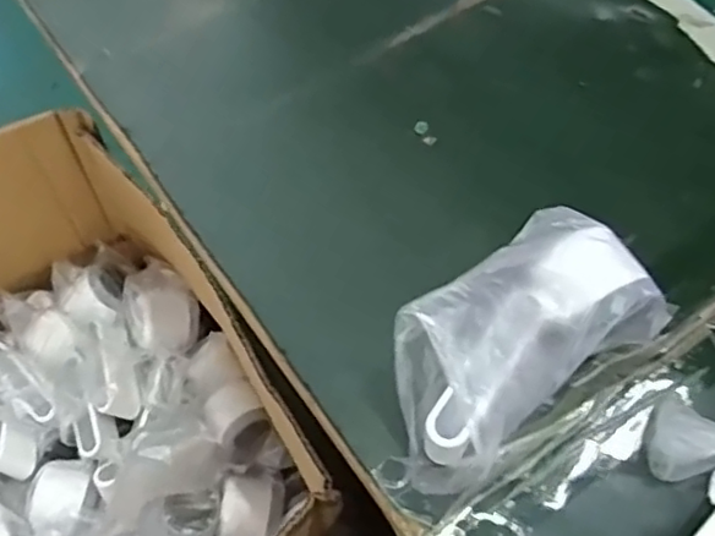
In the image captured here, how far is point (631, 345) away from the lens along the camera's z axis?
433 millimetres

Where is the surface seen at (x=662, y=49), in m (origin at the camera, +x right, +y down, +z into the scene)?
(0.233, -0.166, 0.553)

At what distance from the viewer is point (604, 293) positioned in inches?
15.46

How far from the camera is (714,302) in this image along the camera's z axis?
447mm

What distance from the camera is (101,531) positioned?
619 mm

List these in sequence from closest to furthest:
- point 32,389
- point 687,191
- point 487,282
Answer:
point 487,282, point 687,191, point 32,389

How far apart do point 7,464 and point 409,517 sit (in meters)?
0.44

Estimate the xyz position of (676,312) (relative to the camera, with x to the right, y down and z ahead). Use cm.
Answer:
(19.4, 2.7, 44.1)

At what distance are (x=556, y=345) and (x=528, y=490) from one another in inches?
3.13

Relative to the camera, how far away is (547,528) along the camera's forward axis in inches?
15.14

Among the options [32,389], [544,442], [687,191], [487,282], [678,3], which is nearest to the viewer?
[487,282]

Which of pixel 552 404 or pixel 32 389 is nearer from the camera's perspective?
pixel 552 404

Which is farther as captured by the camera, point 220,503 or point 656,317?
point 220,503

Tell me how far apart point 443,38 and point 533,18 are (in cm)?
7.2

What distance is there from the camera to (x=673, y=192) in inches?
19.80

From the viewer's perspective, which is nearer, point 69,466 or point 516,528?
point 516,528

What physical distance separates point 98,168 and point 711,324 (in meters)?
0.53

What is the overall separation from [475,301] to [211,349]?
401 millimetres

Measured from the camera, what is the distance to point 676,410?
15.90 inches

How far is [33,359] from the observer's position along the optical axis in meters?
0.69

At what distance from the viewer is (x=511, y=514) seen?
389 millimetres

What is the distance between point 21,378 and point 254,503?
242 mm

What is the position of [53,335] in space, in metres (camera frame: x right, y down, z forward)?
(-0.294, 0.066, 0.701)
